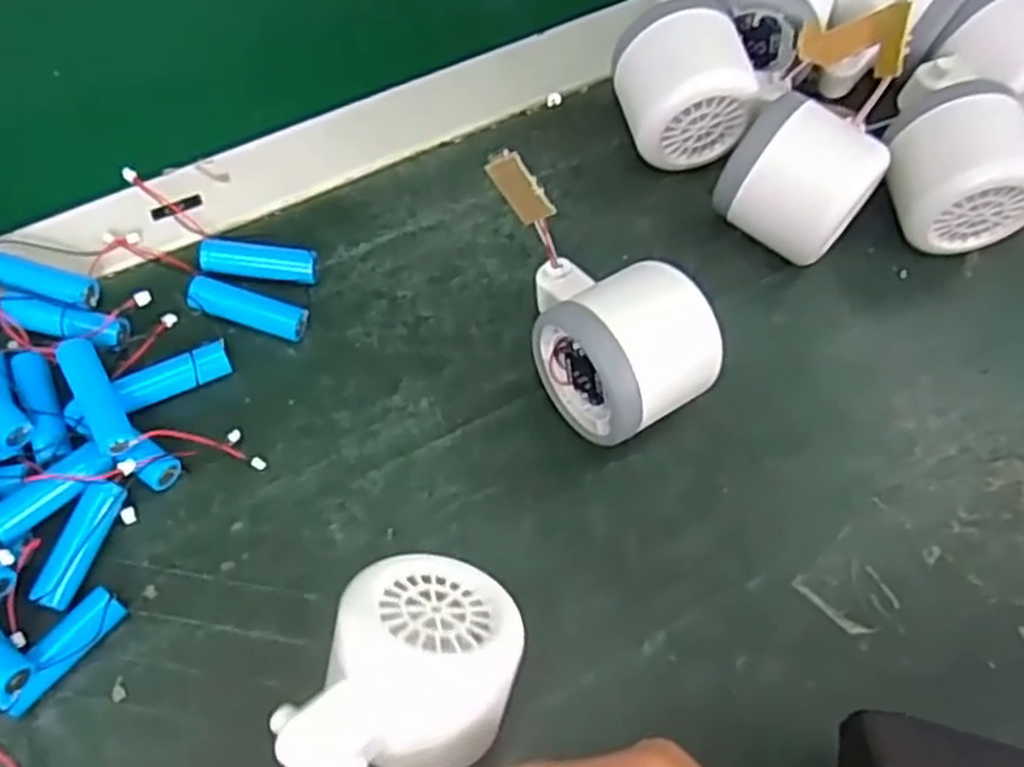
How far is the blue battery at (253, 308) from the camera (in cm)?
36.3
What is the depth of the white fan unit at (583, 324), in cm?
34.4
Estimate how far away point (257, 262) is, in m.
0.364
